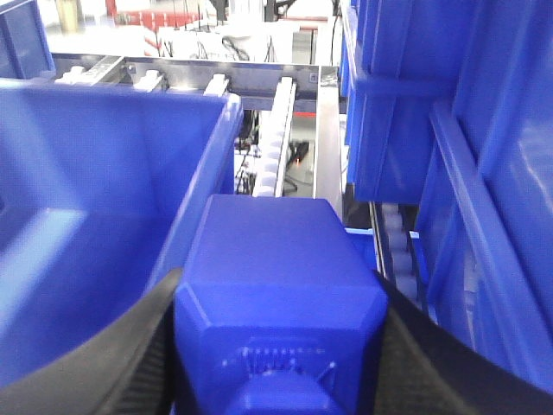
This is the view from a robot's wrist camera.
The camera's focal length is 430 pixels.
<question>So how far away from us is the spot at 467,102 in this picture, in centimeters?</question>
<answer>41.1 centimeters</answer>
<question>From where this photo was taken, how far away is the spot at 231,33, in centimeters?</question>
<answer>163.5 centimeters</answer>
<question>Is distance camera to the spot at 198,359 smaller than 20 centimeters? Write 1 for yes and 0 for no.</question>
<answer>1</answer>
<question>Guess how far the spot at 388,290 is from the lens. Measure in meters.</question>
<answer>0.104 meters</answer>
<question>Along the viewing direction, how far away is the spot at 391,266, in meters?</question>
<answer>0.508 meters</answer>
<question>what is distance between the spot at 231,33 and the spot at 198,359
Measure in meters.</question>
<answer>1.686 meters</answer>
